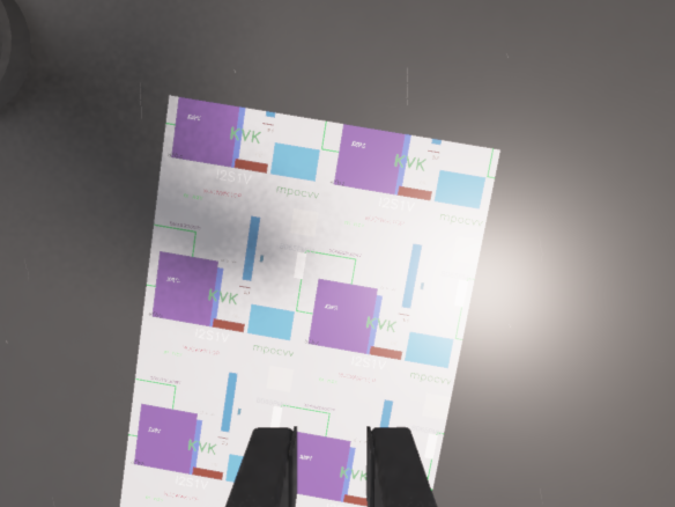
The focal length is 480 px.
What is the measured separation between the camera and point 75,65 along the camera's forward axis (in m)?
0.309

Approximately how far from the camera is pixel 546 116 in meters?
0.294

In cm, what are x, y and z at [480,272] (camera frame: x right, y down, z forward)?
(9.1, 1.2, 30.7)

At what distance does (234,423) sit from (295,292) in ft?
0.327

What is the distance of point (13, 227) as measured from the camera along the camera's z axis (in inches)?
12.72

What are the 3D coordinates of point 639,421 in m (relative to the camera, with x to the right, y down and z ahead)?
(0.198, 0.110, 0.311)

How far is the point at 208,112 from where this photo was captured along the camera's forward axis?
0.306 metres

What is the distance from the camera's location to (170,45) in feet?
0.996

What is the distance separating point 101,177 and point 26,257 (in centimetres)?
7.5

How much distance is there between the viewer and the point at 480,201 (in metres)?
0.302

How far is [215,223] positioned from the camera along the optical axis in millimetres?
314

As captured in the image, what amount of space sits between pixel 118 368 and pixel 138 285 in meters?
0.059

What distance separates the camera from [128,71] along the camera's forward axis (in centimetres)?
30.7

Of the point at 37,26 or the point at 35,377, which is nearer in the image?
the point at 37,26

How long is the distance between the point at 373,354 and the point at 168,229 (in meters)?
0.157

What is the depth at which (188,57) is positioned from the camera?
304mm

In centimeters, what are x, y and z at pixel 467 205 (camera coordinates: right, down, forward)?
(8.2, -3.0, 30.2)

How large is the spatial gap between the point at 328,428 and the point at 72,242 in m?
0.210

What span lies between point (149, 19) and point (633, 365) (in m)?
0.377

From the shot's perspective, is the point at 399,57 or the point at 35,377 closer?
the point at 399,57
